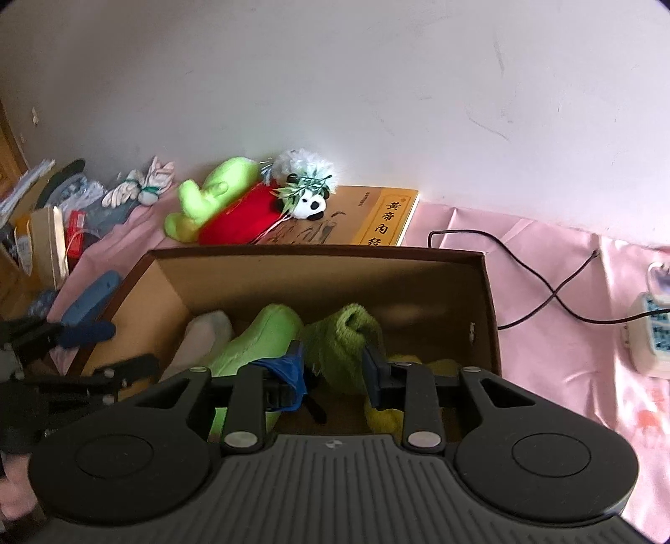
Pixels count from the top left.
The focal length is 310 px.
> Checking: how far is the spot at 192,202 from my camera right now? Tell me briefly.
Somewhere near 43.4cm.
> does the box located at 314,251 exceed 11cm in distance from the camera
yes
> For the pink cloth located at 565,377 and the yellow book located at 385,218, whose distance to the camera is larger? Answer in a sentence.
The yellow book is farther.
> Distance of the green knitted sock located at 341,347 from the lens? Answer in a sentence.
The camera is 22.2cm from the green knitted sock located at 341,347.
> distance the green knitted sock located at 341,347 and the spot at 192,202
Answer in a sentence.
My estimate is 34.8cm.
